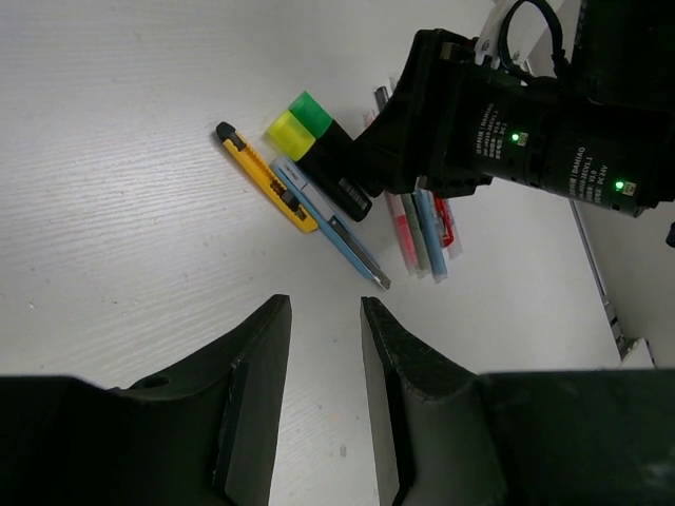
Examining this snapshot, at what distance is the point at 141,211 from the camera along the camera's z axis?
0.843 feet

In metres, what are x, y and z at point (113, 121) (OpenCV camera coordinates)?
(-0.142, -0.086, 0.256)

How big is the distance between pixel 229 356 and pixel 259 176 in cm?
22.9

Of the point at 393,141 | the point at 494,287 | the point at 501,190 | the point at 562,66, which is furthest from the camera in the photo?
the point at 501,190

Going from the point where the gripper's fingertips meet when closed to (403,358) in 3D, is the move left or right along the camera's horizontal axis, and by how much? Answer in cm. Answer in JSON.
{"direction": "right", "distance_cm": 1.9}

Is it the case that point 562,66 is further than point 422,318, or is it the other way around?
point 422,318

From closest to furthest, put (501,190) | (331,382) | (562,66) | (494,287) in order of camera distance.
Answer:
(562,66) → (331,382) → (494,287) → (501,190)

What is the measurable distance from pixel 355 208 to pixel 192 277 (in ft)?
0.46

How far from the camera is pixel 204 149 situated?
286 millimetres

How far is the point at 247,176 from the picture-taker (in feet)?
0.99

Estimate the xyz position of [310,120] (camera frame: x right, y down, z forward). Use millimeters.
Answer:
(-24, -109, 325)

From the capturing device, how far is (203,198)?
28.0cm

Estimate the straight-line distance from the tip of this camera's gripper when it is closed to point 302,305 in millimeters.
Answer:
164

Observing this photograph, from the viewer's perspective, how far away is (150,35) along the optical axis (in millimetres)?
278

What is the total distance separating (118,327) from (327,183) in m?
0.18

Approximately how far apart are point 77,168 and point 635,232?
68.2 cm

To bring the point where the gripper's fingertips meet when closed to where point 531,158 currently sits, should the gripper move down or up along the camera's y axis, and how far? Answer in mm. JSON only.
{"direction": "up", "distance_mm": 71}

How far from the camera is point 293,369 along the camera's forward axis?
0.978 ft

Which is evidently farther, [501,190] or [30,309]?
[501,190]

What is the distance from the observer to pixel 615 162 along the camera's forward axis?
19.6 centimetres

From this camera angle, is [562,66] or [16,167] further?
[16,167]

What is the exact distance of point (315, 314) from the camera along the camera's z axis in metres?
0.32

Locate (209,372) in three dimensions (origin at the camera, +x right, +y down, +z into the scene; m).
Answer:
(-0.026, 0.022, 0.080)

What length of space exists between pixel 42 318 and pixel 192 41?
21.0cm

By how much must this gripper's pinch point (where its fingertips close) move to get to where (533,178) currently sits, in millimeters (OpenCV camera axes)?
(114, -61, 81)

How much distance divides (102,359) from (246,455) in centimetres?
19.0

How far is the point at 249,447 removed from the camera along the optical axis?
0.09m
